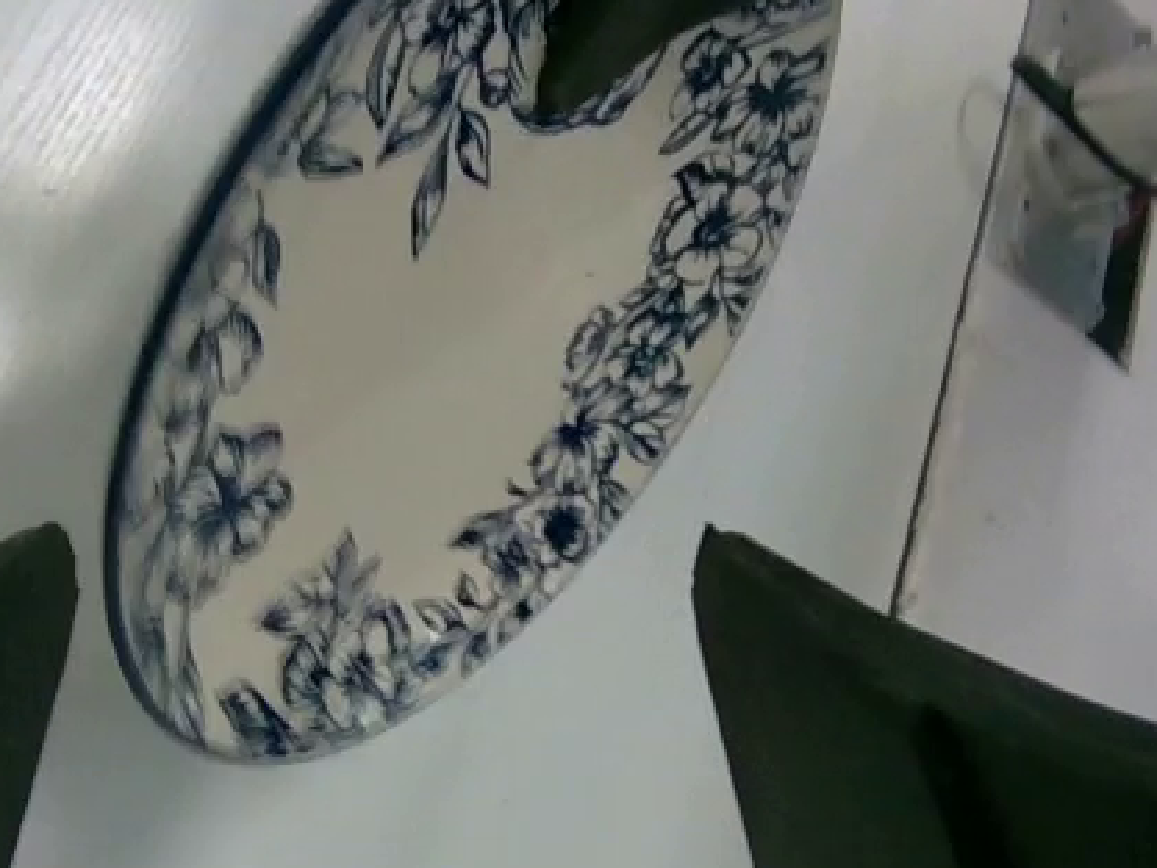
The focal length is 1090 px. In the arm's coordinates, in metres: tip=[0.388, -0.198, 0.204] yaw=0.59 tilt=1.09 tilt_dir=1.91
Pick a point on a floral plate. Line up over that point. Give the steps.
Floral plate: pixel (453, 309)
Where the gripper would land: (250, 569)
Error right in the image ≈ 0.041 m
Error up in the image ≈ 0.053 m
Image right, in the arm's axes = (cos(yaw), sin(yaw)) = (cos(0.59), sin(0.59)) = (0.831, 0.556)
Image up, in the arm's axes = (-sin(yaw), cos(yaw)) = (-0.556, 0.831)
Move = error right * image right + error up * image up = 0.041 * (0.831, 0.556) + 0.053 * (-0.556, 0.831) = (0.005, 0.067) m
New position = tip + move = (0.388, -0.198) + (0.005, 0.067) = (0.393, -0.131) m
Distance to move = sqrt(0.005^2 + 0.067^2) = 0.067 m
Lined up before moving (within 0.02 m)? 0.067 >= 0.02, so no
